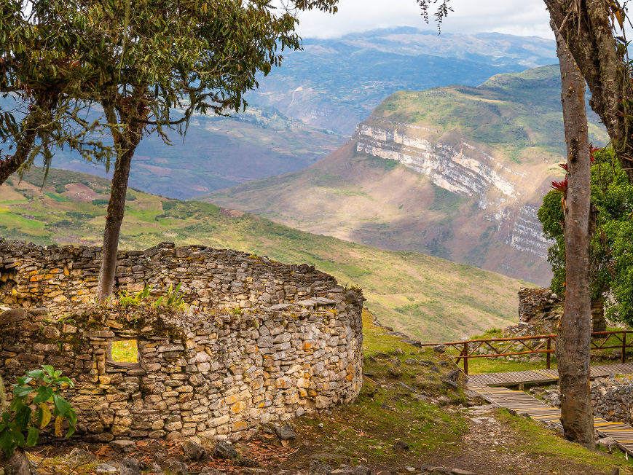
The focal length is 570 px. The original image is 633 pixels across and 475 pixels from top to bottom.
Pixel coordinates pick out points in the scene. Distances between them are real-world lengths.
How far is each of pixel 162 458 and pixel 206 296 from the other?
606 centimetres

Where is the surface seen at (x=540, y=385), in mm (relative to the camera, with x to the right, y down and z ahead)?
(6737, 4449, 17434)

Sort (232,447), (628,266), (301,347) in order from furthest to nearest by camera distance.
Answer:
(628,266), (301,347), (232,447)

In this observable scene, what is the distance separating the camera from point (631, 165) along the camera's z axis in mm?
6367

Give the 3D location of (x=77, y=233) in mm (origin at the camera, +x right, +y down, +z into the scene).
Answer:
(-21757, -361, 51795)

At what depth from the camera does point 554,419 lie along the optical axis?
12952 millimetres

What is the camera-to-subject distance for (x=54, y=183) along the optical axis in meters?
68.9

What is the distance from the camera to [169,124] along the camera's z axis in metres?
11.3

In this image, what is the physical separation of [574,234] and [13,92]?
35.1 feet

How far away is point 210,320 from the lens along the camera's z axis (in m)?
8.97

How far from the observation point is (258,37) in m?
12.2

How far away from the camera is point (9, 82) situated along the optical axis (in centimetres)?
894

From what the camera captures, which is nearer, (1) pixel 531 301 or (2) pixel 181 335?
(2) pixel 181 335

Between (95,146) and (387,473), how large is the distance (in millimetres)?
6966

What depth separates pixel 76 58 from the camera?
30.3ft

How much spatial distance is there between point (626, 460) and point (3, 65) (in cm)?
1313

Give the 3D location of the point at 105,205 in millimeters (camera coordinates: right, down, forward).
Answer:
(-24891, -3726, 67080)

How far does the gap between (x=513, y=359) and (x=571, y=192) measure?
12.0 meters

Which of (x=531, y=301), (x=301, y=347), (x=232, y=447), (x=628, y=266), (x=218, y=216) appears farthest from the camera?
(x=218, y=216)

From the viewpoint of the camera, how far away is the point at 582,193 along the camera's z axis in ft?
36.9

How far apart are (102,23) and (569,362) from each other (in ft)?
35.2

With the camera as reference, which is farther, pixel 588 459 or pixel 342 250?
pixel 342 250

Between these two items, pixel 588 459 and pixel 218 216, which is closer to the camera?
pixel 588 459
